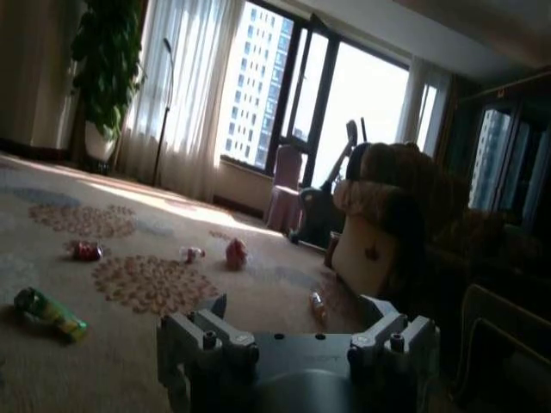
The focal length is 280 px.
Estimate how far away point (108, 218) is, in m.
1.900
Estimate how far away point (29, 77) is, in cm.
272.4
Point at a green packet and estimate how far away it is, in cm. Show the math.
Position in the image: (50, 311)
Opposite edges: (17, 294), (84, 334)
Size in the image = sqrt((84 - 17)^2 + (334 - 294)^2) = 78 px
True size: about 25.3 cm
Distance from the camera = focal length * true size / size in the image = 280 * 25.3 / 78 = 90.8 cm
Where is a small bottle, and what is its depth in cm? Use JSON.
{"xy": [191, 254], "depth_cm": 169.2}
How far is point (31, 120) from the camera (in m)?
2.756
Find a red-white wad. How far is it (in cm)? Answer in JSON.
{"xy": [236, 252], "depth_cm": 186.4}
